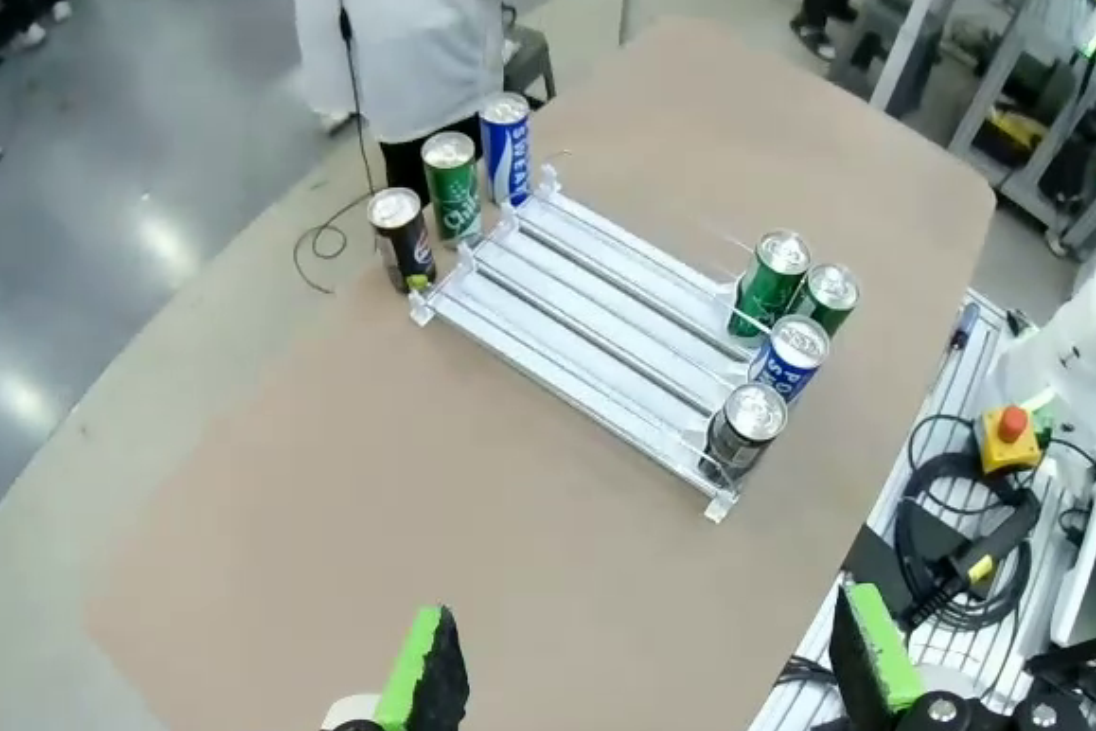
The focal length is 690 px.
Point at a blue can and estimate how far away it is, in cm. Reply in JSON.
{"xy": [794, 349], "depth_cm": 54.9}
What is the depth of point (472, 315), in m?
0.70
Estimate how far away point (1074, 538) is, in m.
0.79
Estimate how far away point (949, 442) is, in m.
0.85
